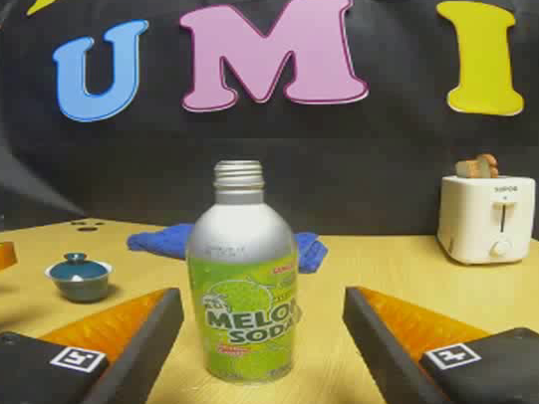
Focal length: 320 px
What is the true 3D distance from the bottle seen at <243, 251> to the teal teacup lid seen at <75, 271> (centimetres)? Roughly is fine. Reply in plain English.

Roughly 26 cm.

With the gripper opened to 10 cm, will the bottle fit between the fingers? Write 1 for yes and 0 for no.

1

Given the teal teacup lid and the bottle, return the one farther from the camera. Reply in plain English.

The teal teacup lid is the farther one.

